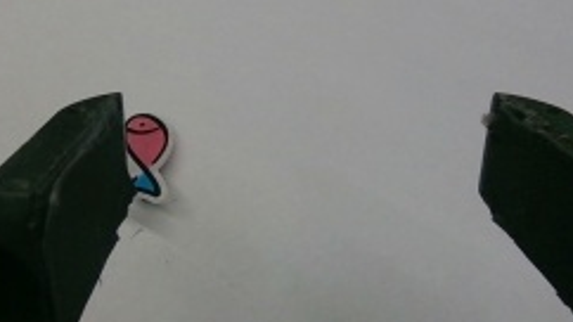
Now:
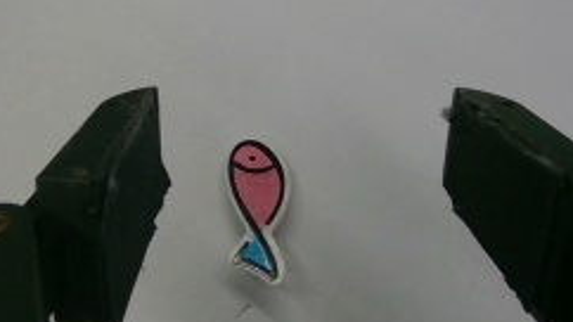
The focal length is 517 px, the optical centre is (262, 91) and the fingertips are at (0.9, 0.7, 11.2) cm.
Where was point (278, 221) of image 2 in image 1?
[163, 161]
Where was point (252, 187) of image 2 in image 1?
[140, 143]
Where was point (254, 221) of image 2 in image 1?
[142, 162]
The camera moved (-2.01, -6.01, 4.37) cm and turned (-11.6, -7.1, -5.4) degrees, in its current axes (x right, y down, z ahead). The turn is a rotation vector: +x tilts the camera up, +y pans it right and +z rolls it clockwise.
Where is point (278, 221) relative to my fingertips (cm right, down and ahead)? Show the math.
Same point in image 1: (163, 161)
Lens distortion: small
Corrected for the turn = (163, 161) rotated by (11.6, 7.1, 5.4) degrees = (228, 49)
Parallax in y = 49 - 221 = -172 px
Pixels from centre = 49 - 91 = -42 px
Depth = (focal length * move down - pixels from centre * move ahead) / parallax = (517 * (-6.01) - (-42) * 4.37) / (-172) = (-3107.17 - (-183.54)) / (-172) = -2923.63 / (-172) = 17.0 cm
Right of the camera = (x - centre x) * depth / focal length = (278 - 262) * 17.0 / 517 = 0.5 cm
Down from the camera = (y - centre y) * depth / focal length = (221 - 91) * 17.0 / 517 = 4.3 cm
Offset = (right, down, depth) - fingertips = (0.5, 4.3, 17.0) - (0.9, 0.7, 11.2) = (-0.4, 3.6, 5.8) cm
Would the fingertips close on that exact spot? no
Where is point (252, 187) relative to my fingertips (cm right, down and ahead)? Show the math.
Same point in image 1: (140, 143)
Lens distortion: small
Corrected for the turn = (140, 143) rotated by (11.6, 7.1, 5.4) degrees = (207, 29)
Parallax in y = 29 - 187 = -158 px
Pixels from centre = 29 - 91 = -62 px
Depth = (focal length * move down - pixels from centre * move ahead) / parallax = (517 * (-6.01) - (-62) * 4.37) / (-158) = (-3107.17 - (-270.94)) / (-158) = -2836.23 / (-158) = 18.0 cm
Right of the camera = (x - centre x) * depth / focal length = (252 - 262) * 18.0 / 517 = -0.3 cm
Down from the camera = (y - centre y) * depth / focal length = (187 - 91) * 18.0 / 517 = 3.3 cm
Offset = (right, down, depth) - fingertips = (-0.3, 3.3, 18.0) - (0.9, 0.7, 11.2) = (-1.2, 2.6, 6.8) cm
Would the fingertips close on that exact spot? no
